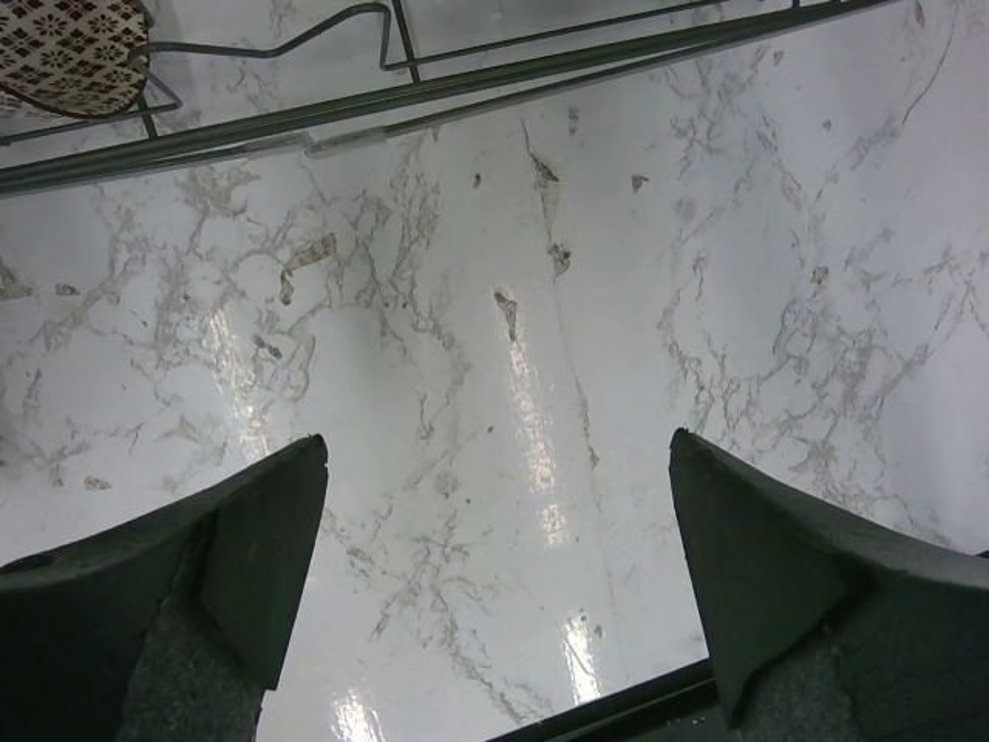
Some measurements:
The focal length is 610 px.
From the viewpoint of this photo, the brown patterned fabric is 219 mm away.
